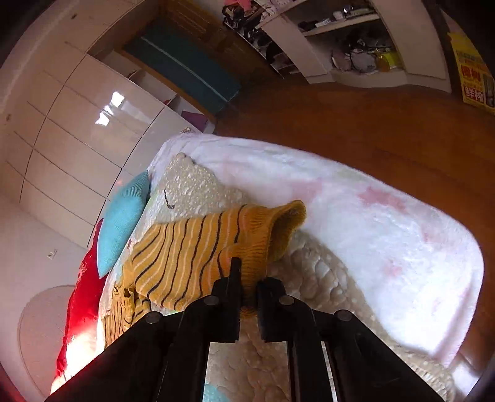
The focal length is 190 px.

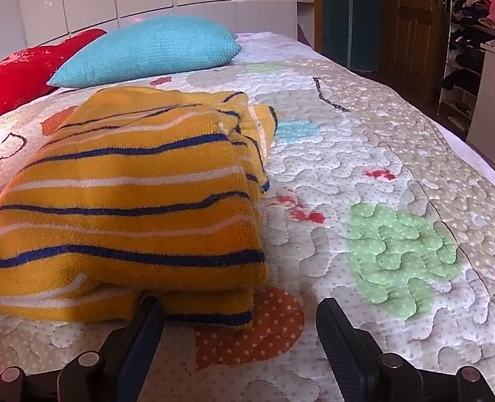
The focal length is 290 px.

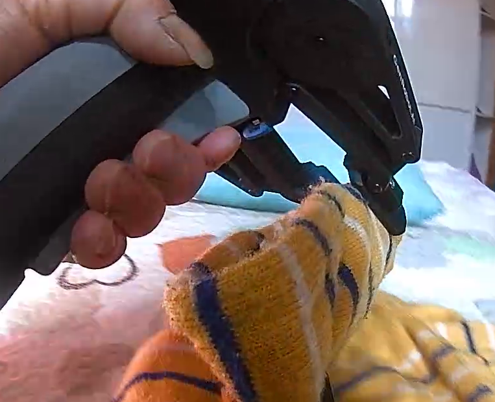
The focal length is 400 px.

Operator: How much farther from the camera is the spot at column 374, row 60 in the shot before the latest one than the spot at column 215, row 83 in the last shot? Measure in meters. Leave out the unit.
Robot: 2.7
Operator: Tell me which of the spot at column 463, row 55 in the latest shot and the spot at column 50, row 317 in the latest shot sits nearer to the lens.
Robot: spot at column 50, row 317 in the latest shot
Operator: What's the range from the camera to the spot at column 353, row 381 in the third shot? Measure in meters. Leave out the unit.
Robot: 0.2
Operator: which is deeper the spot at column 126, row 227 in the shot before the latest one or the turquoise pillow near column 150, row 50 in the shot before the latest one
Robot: turquoise pillow near column 150, row 50 in the shot before the latest one
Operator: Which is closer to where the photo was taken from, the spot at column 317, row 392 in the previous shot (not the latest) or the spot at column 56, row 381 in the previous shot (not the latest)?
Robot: spot at column 56, row 381 in the previous shot (not the latest)
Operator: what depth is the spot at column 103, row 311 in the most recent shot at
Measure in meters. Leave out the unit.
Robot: 0.4
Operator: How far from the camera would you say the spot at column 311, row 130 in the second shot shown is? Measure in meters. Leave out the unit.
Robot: 0.3
